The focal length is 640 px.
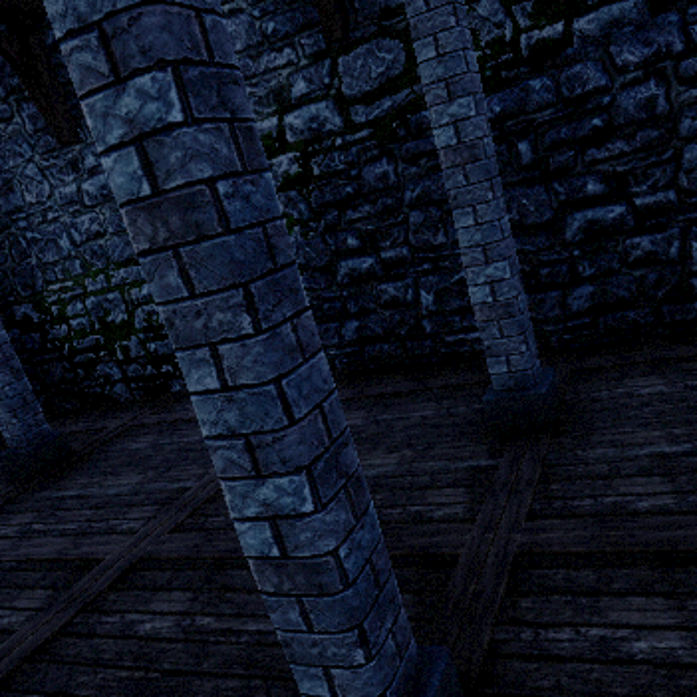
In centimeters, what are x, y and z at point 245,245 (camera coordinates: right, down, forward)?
(-29, -30, 192)

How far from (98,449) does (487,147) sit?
20.7ft

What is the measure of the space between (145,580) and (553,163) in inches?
210

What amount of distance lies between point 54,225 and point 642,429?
8988 millimetres

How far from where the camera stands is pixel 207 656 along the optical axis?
368cm

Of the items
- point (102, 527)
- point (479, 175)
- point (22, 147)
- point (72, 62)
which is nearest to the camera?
point (72, 62)

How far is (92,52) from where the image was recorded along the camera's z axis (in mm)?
1830

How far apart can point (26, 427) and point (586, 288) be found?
6.70 metres

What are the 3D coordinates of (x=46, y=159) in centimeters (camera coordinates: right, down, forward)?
(-431, -273, 980)

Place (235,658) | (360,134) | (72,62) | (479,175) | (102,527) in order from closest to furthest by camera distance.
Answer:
1. (72,62)
2. (235,658)
3. (479,175)
4. (102,527)
5. (360,134)

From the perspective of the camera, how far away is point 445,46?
14.8ft

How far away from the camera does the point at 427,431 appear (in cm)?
584

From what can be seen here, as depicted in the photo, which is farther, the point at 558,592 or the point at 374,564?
the point at 558,592

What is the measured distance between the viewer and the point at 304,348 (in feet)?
6.96

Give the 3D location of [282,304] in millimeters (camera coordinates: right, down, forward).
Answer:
(-197, -137, 2051)

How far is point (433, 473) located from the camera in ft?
16.4

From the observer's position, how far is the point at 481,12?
666cm

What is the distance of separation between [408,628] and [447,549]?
1469mm

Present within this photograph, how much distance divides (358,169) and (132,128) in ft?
20.2

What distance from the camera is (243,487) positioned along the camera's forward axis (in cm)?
214

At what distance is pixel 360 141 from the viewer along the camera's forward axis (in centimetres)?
769

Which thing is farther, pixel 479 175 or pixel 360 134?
pixel 360 134

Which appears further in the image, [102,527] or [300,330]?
[102,527]
